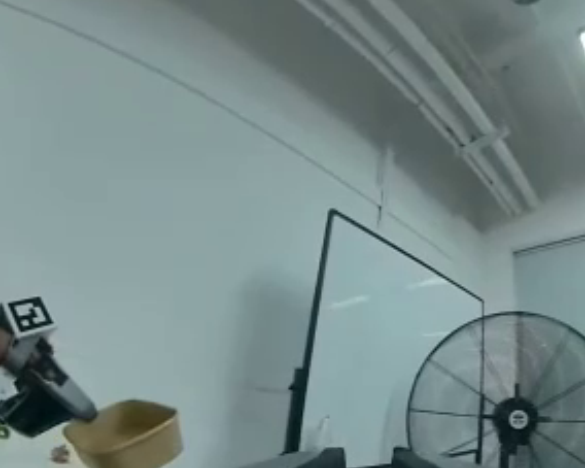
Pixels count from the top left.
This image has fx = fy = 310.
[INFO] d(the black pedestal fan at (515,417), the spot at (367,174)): 1466 mm
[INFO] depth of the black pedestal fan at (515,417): 746 mm
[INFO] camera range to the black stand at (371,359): 1036 mm
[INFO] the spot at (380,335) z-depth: 1091 mm
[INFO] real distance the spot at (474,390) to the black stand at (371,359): 402 mm
